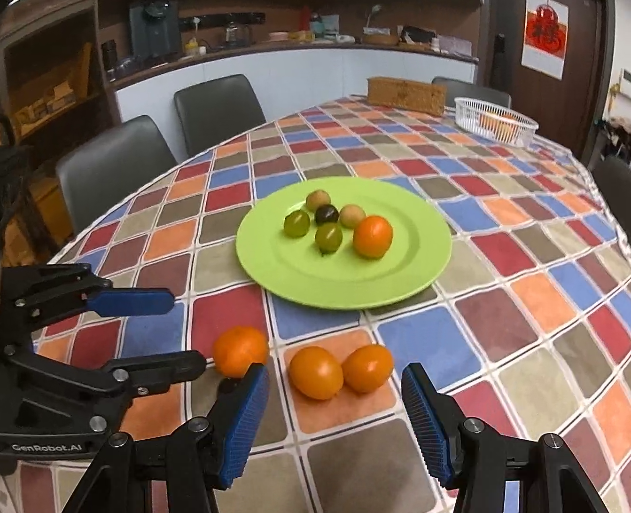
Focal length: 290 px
- How far away from the viewer does the point at <183, 240> sit?
- 333 mm
- is the point at <318, 208> nearer to camera compared to the point at <582, 352>
- no
- Less than 470 mm from the camera: is that where the point at <449, 359> is?
- yes
- How far apart, point to point, are the point at <582, 352> and the point at <307, 456>?
- 262 mm
- distance camera the point at <369, 176>
- 426 mm
